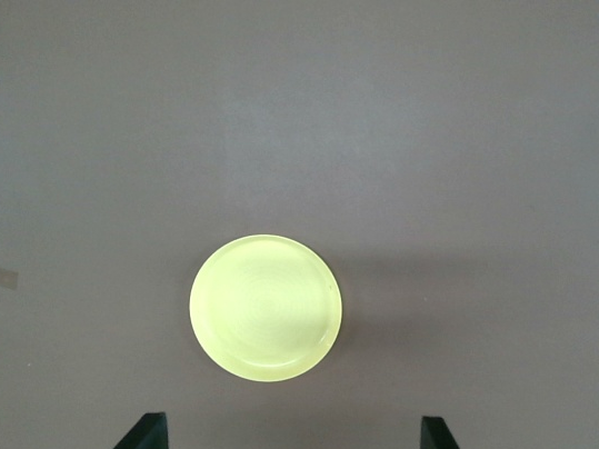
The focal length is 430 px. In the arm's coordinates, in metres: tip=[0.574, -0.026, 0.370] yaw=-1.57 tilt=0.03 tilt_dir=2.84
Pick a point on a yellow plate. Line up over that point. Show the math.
Yellow plate: pixel (265, 295)
Spot straight below the gripper: (317, 272)
Error right in the image: about -0.066 m
Error up in the image: about -0.028 m
Image right, in the arm's axes = (cos(yaw), sin(yaw)) = (cos(-1.57), sin(-1.57)) = (0.001, -1.000)
Image up, in the arm's axes = (-sin(yaw), cos(yaw)) = (1.000, 0.001)
Move = error right * image right + error up * image up = -0.066 * (0.001, -1.000) + (-0.028) * (1.000, 0.001) = (-0.028, 0.066) m
New position = tip + move = (0.574, -0.026) + (-0.028, 0.066) = (0.546, 0.040) m
Distance to move = sqrt((-0.028)^2 + 0.066^2) = 0.072 m
Lined up to begin with (within 0.02 m)? 0.072 >= 0.02, so no
